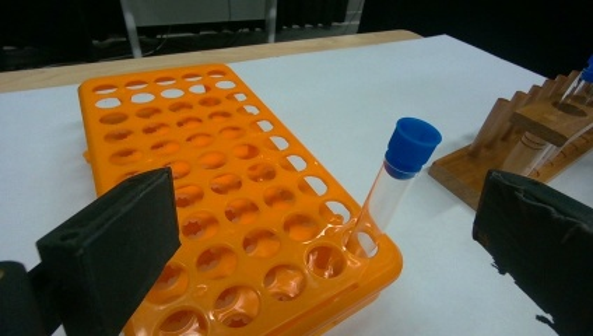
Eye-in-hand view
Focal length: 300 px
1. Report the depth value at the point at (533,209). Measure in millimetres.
67 mm.
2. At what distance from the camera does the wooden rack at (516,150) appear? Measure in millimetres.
223 mm.
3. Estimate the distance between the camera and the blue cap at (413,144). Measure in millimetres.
103 mm.
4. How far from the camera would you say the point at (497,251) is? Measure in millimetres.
78 mm.
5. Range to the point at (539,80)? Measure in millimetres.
495 mm.
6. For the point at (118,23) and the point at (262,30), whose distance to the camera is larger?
The point at (262,30).
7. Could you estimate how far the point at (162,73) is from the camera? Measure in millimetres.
262 mm.
